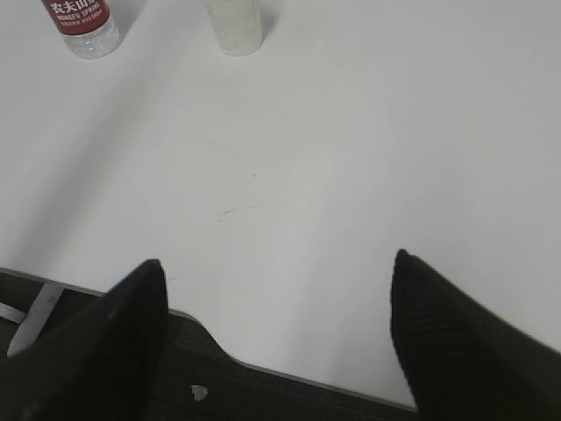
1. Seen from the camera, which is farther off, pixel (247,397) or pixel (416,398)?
Pixel (247,397)
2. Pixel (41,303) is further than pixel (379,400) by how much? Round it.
38 inches
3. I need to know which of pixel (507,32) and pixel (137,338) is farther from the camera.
Pixel (507,32)
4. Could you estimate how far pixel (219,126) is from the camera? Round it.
18 inches
